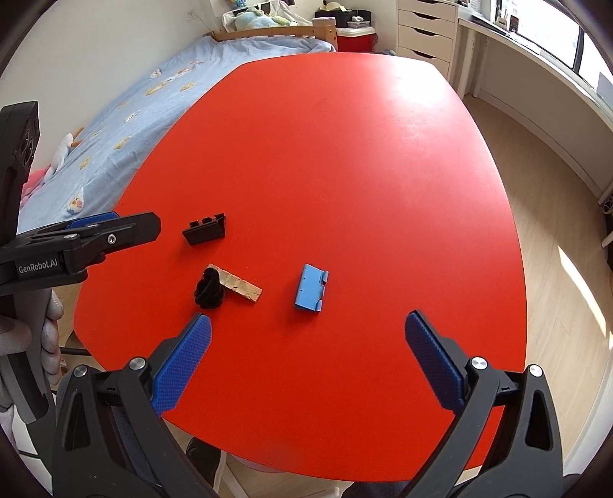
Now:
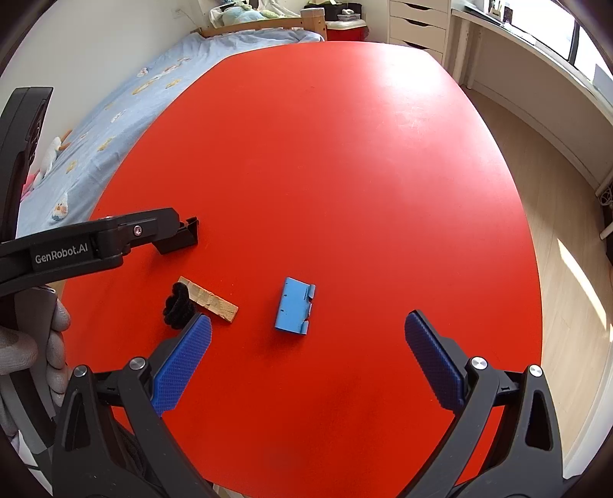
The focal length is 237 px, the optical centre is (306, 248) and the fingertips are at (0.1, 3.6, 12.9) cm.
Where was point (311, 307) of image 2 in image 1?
[325, 289]
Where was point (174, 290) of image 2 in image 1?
[205, 275]
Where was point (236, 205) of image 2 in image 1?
[259, 203]
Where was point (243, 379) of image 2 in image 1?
[264, 351]
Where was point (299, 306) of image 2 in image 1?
[315, 288]
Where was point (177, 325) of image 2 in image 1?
[206, 305]
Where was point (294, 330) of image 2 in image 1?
[310, 307]
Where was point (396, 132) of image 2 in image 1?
[400, 144]
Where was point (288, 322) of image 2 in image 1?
[305, 300]
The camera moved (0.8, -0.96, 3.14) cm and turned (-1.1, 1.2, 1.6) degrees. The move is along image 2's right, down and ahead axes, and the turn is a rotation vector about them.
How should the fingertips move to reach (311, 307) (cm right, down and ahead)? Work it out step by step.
In image 1: (325, 289)
Lens distortion: small
Without the rotation = (325, 289) rotated by (1.1, -1.2, -1.6) degrees = (321, 284)
Disparity in y = 284 - 307 = -23 px
Pixels from centre = 284 - 248 = 36 px
Depth = (focal length * move down - pixels from centre * move ahead) / disparity = (237 * (-0.96) - 36 * 3.14) / (-23) = (-227.52 - 113.04) / (-23) = -340.56 / (-23) = 14.8 cm
Right of the camera = (x - centre x) * depth / focal length = (311 - 306) * 14.8 / 237 = 0.3 cm
Down from the camera = (y - centre y) * depth / focal length = (307 - 248) * 14.8 / 237 = 3.7 cm
Offset = (right, down, depth) - fingertips = (0.3, 3.7, 14.8) - (0.1, 3.6, 12.9) = (0.2, 0.1, 1.9) cm
Would closing now pinch that exact spot? no
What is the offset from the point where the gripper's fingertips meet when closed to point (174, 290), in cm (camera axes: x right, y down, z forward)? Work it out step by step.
In image 1: (205, 275)
Lens distortion: too large to triangulate
Estimated depth ~ 14.6 cm
Right of the camera ~ -9.3 cm
Down from the camera ~ 3.0 cm
Offset = (right, down, depth) - fingertips = (-9.3, 3.0, 14.6) - (0.1, 3.6, 12.9) = (-9.4, -0.6, 1.7) cm
Would closing now pinch that exact spot? no
